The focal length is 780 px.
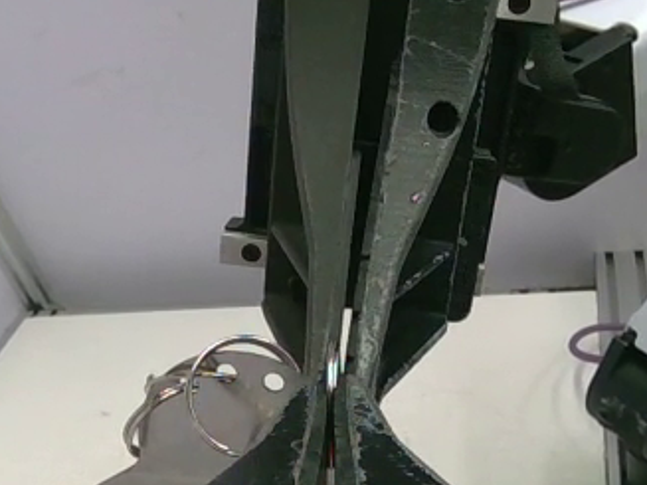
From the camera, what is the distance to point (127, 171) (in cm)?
89.2

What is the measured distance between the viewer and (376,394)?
18.3cm

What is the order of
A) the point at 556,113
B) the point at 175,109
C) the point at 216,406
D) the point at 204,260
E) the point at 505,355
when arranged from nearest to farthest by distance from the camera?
the point at 216,406 → the point at 556,113 → the point at 505,355 → the point at 175,109 → the point at 204,260

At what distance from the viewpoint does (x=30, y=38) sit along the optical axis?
2.670 ft

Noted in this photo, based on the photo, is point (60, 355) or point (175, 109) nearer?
point (175, 109)

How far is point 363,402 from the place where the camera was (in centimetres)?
12.5

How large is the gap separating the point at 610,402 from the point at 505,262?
373mm

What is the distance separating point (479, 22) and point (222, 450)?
0.115 m

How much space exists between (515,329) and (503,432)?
13.2 centimetres

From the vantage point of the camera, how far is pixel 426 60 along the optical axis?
187 millimetres

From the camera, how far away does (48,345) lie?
3.085ft

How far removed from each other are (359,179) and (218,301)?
2.685ft

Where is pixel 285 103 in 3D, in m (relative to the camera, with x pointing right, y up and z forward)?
(-0.010, 0.036, 0.207)

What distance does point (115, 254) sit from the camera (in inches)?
38.61

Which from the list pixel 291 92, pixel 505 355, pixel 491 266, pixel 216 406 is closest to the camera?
pixel 216 406

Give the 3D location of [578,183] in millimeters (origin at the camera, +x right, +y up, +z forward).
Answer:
(107, 24, 325)

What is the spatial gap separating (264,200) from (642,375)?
361 mm

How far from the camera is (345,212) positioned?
177 mm

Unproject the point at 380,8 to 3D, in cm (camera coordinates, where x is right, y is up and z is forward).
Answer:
(1.4, 5.6, 19.2)

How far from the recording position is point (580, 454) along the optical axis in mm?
622

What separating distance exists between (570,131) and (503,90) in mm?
101

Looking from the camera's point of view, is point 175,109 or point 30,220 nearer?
point 175,109

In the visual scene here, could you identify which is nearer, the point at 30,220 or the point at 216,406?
the point at 216,406
